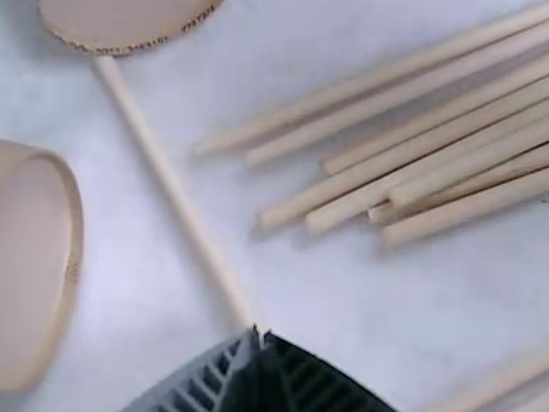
How much distance lies between the single chopstick at (x=176, y=200) and pixel (x=407, y=110), point to point?
(A) 208mm (B) 141mm (C) 65mm (D) 96mm
C
Give me the range from the camera to the single chopstick at (x=176, y=200).
(A) 693mm (B) 173mm (C) 346mm
B
what is distance between pixel (x=270, y=395) and pixel (x=243, y=120)
(A) 36mm (B) 87mm (C) 56mm
B
